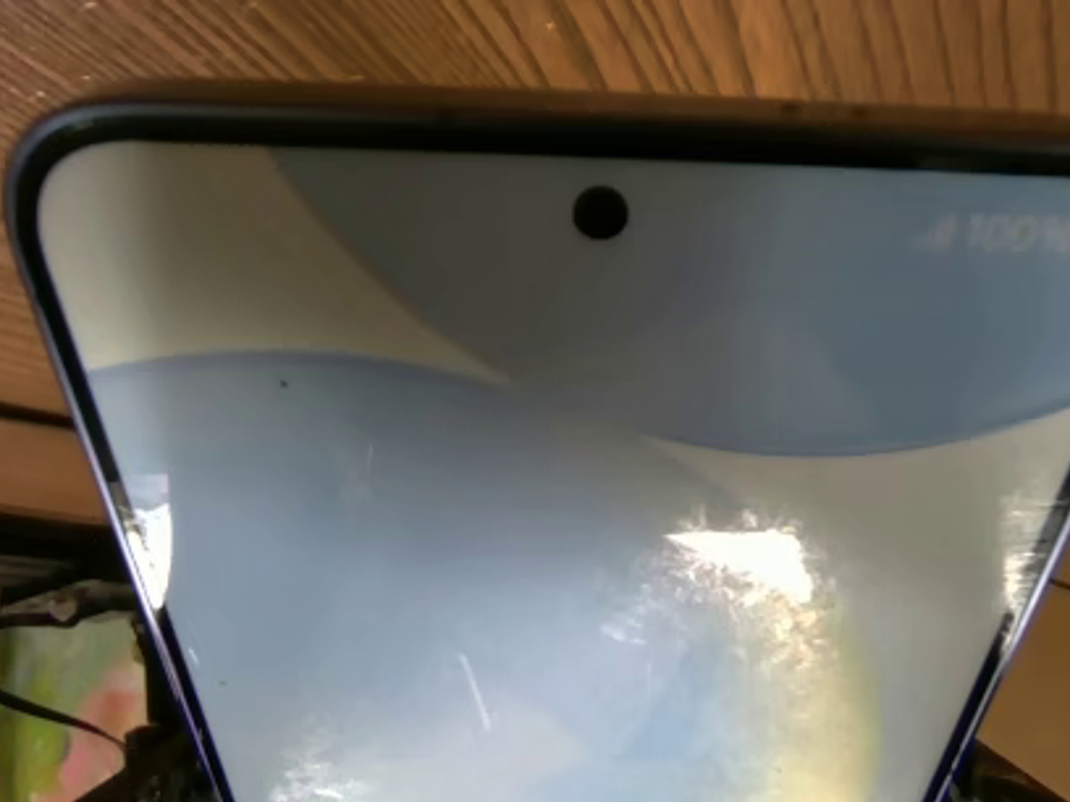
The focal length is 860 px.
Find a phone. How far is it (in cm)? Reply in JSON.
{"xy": [594, 525], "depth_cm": 6.7}
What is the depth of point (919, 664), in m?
0.075
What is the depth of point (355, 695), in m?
0.077
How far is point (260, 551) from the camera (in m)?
0.068
